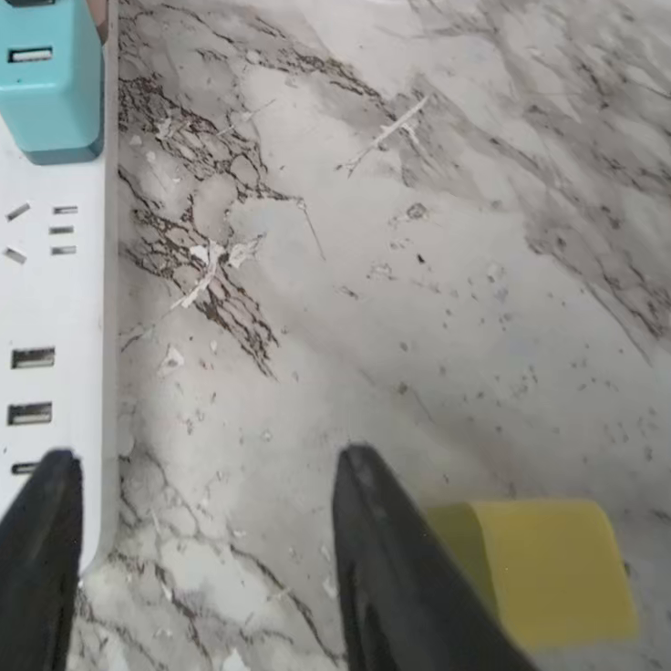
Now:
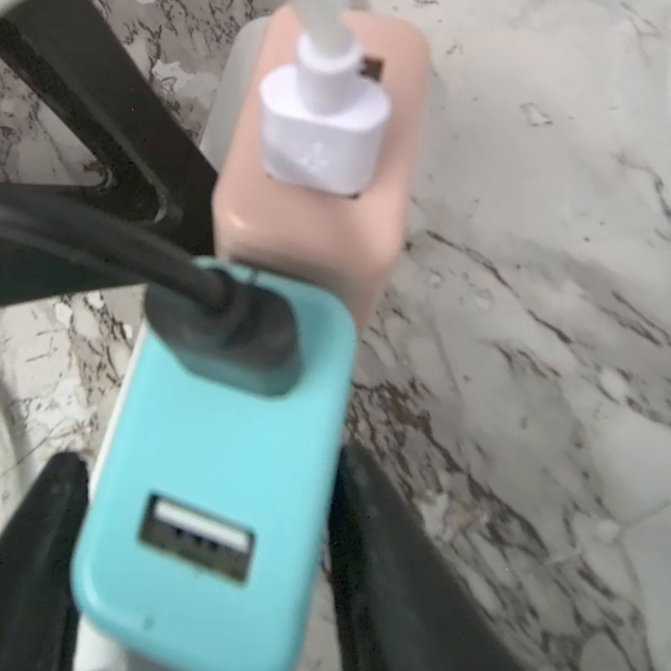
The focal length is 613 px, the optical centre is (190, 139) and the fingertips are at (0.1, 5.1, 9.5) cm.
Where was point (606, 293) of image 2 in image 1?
[252, 17]
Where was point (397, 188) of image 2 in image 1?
out of view
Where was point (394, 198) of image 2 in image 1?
out of view
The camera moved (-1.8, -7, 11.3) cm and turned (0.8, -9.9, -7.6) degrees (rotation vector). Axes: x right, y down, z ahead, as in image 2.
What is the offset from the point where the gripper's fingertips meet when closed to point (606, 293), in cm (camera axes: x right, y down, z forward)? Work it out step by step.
Match in image 1: (252, 17)
Lens distortion: small, but non-square pixels can throw off triangulation
Depth: about 13.9 cm
Right of the camera: about 9.4 cm
Down from the camera: about 3.3 cm
Offset = (right, down, depth) - fingertips = (9.4, 3.3, 13.9) - (0.1, 5.1, 9.5) = (9.3, -1.8, 4.4) cm
Between the fingers? no
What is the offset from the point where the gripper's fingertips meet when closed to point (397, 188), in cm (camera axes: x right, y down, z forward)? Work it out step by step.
Match in image 1: out of view, so can't triangulate
Depth: about 8.2 cm
Right of the camera = (x - centre x) * depth / focal length = (397 - 190) * 8.2 / 613 = 2.8 cm
Down from the camera = (y - centre y) * depth / focal length = (188 - 139) * 8.2 / 613 = 0.7 cm
Offset = (right, down, depth) - fingertips = (2.8, 0.7, 8.2) - (0.1, 5.1, 9.5) = (2.7, -4.4, -1.3) cm
Between the fingers? no
